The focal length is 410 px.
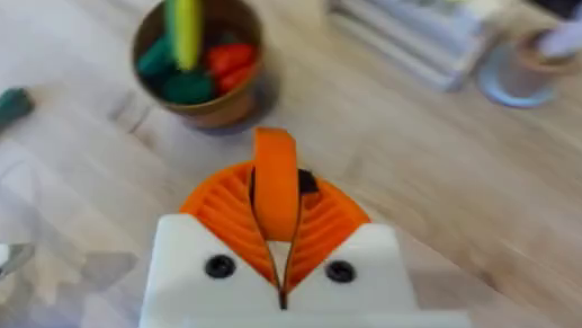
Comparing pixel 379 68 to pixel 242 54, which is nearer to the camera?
pixel 242 54

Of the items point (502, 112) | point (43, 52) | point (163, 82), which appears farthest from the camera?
point (43, 52)

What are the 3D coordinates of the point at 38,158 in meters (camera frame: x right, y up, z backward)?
(-0.315, 0.007, -0.501)

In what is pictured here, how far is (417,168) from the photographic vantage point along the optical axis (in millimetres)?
471

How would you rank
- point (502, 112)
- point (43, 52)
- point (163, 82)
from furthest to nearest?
point (43, 52) → point (502, 112) → point (163, 82)

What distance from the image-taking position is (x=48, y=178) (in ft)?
1.621

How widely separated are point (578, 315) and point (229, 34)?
1.554 ft

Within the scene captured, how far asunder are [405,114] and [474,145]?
8.3 centimetres

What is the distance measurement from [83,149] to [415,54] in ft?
1.366

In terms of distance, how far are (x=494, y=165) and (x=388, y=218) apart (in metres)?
0.132

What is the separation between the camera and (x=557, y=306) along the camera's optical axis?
0.431 meters

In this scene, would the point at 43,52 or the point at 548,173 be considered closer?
the point at 548,173

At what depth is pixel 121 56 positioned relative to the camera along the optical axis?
1.728ft

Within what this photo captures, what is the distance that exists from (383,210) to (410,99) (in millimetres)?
135

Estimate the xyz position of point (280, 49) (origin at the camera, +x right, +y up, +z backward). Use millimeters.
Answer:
(-13, 145, -515)

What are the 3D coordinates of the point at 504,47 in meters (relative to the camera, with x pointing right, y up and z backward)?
(0.231, 0.126, -0.454)

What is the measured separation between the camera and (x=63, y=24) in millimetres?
543

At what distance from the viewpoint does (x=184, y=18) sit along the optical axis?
0.405 metres

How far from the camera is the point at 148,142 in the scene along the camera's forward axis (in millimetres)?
497

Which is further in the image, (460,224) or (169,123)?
(169,123)

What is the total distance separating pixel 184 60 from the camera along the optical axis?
416 millimetres

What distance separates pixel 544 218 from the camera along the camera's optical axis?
451mm

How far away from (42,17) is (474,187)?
0.595 metres
